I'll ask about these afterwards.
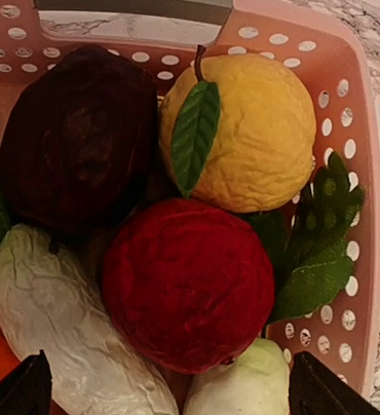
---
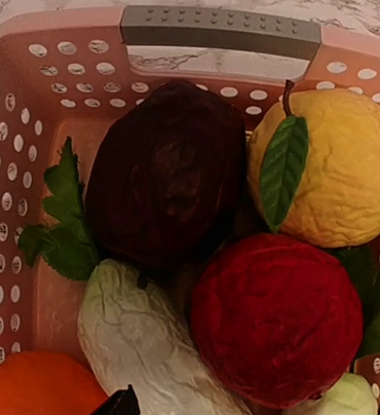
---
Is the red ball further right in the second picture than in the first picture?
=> Yes.
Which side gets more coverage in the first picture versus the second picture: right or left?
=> Right.
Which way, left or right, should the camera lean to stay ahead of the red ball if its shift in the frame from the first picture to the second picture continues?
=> Right.
